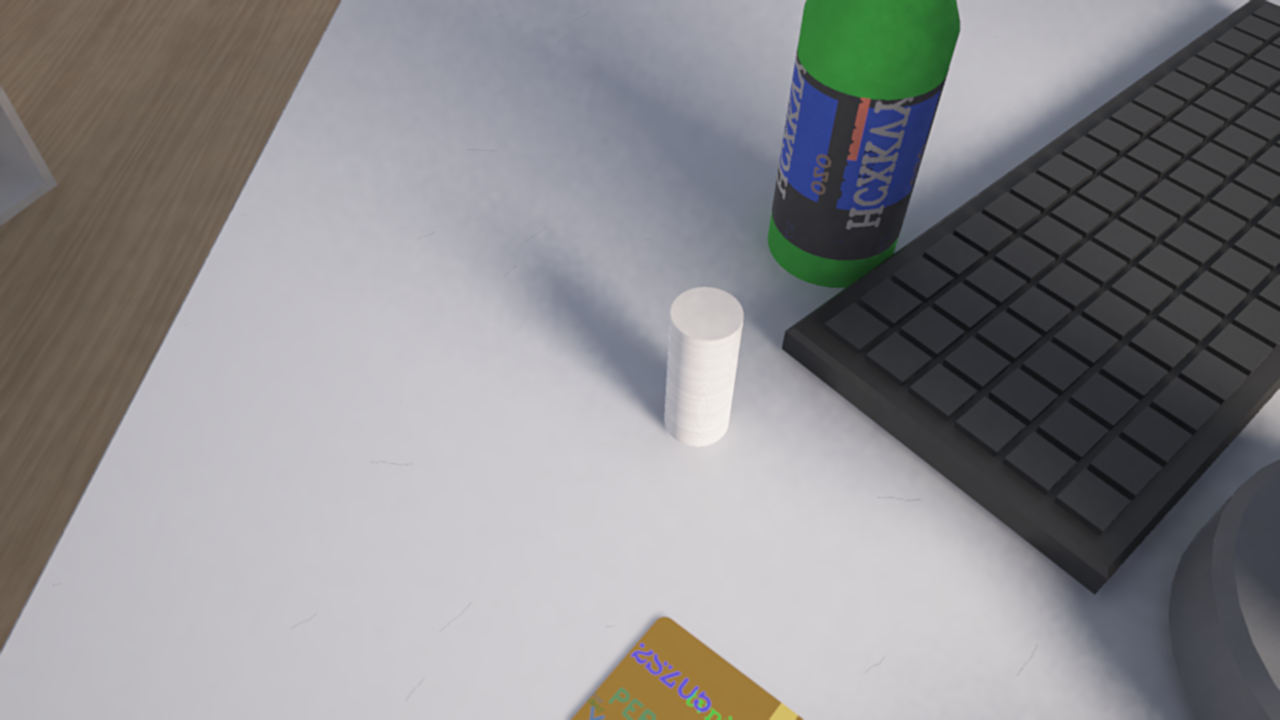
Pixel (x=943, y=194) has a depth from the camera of 41 centimetres.
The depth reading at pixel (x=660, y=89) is 46 centimetres.
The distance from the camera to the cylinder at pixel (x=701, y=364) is 29 centimetres.
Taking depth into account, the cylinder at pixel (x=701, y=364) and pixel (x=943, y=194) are 18 centimetres apart.
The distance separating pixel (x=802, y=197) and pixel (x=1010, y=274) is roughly 8 centimetres.
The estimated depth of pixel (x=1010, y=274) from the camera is 36 centimetres.
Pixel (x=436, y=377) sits 34 centimetres from the camera.
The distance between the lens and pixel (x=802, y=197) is 35 centimetres.
